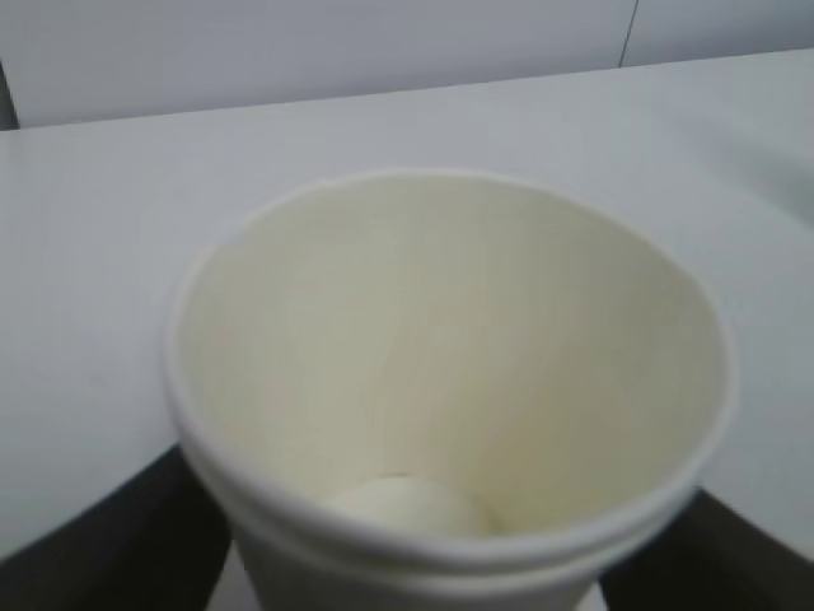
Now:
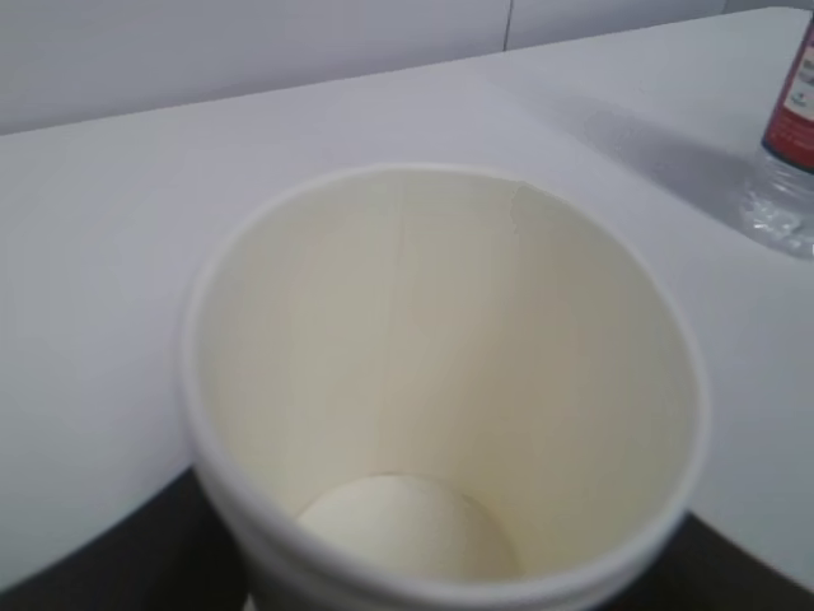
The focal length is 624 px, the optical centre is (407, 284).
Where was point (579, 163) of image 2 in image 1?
[701, 189]
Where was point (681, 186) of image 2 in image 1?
[812, 223]
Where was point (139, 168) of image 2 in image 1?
[267, 160]
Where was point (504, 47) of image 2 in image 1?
[619, 64]
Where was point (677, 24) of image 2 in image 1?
[804, 52]
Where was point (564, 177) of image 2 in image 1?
[685, 202]
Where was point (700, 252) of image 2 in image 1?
out of view
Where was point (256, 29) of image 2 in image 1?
[382, 33]
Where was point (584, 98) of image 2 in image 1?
[706, 122]
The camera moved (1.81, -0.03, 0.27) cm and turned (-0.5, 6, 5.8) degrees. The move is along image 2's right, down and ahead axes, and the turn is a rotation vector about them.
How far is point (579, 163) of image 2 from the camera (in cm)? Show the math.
Same point in image 1: (701, 189)
Lens distortion: small
Without the rotation = (701, 189) rotated by (0.5, -6, -5.8) degrees = (614, 163)
Parallax in x = 614 - 579 = 35 px
Pixels from centre = 614 - 407 = 207 px
Depth = (focal length * move right - pixels from centre * move ahead) / parallax = (624 * 1.81 - 207 * 0.27) / 35 = (1129.44 - 55.89) / 35 = 1073.55 / 35 = 30.7 cm
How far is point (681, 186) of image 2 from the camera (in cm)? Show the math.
Same point in image 1: (812, 223)
Lens distortion: small
Without the rotation = (812, 223) rotated by (0.5, -6, -5.8) degrees = (717, 186)
Parallax in x = 717 - 681 = 36 px
Pixels from centre = 717 - 407 = 310 px
Depth = (focal length * move right - pixels from centre * move ahead) / parallax = (624 * 1.81 - 310 * 0.27) / 36 = (1129.44 - 83.7) / 36 = 1045.74 / 36 = 29.0 cm
